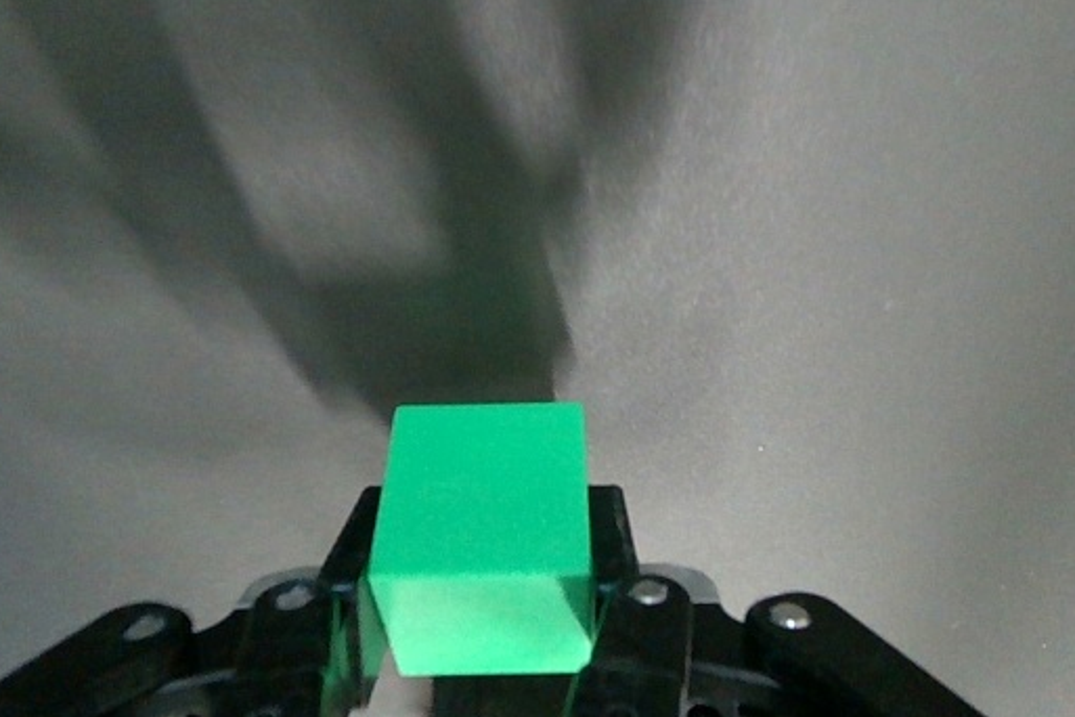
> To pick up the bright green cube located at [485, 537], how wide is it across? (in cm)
3.5 cm
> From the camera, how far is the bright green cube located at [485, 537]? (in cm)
13.3 cm
